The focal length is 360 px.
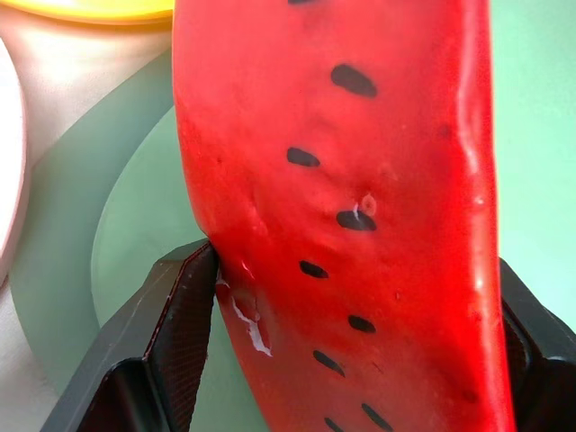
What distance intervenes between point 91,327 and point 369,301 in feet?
0.333

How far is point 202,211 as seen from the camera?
0.085 meters

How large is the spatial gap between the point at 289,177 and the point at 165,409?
48mm

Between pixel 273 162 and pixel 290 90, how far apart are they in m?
0.012

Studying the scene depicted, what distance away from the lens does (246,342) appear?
0.089 meters

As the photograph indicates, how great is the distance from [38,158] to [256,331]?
10.8cm

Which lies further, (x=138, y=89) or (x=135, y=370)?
(x=138, y=89)

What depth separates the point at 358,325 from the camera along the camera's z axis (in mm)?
61

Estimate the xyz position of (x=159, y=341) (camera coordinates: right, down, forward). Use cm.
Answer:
(-2.3, 2.2, 6.3)

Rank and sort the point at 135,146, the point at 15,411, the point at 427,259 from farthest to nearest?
1. the point at 135,146
2. the point at 15,411
3. the point at 427,259

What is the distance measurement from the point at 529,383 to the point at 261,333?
53 mm

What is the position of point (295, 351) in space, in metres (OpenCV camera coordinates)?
(0.002, 0.028, 0.075)

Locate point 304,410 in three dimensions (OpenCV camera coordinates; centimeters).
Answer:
(0.4, 4.4, 8.0)

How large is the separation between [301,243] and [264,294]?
20 mm

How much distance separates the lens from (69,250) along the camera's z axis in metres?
0.124

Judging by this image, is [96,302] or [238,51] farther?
[96,302]

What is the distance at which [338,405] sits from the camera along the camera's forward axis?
7.0 centimetres

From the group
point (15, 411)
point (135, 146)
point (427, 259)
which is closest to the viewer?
point (427, 259)

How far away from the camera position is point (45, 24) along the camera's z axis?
14.6 centimetres

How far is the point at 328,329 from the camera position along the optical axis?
0.065 m

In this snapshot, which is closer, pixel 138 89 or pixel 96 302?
pixel 96 302

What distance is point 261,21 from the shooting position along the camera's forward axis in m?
0.059

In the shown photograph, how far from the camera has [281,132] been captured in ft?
0.200
